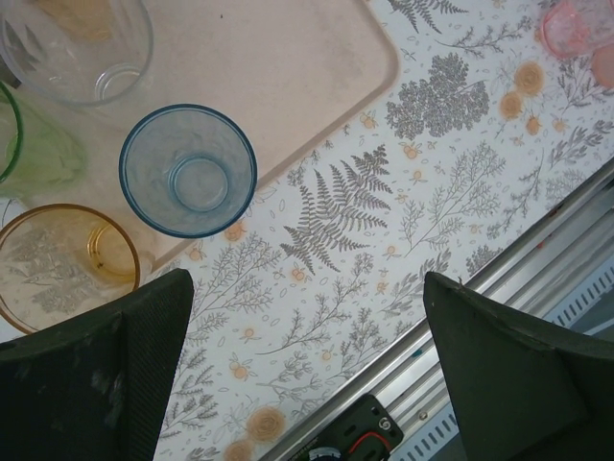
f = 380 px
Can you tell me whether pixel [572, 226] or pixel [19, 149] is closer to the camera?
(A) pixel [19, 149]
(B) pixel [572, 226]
A
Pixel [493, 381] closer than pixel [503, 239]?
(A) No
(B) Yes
B
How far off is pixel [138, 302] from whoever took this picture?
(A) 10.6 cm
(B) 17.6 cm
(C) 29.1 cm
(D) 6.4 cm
A
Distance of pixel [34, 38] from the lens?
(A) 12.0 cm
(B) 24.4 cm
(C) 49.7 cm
B
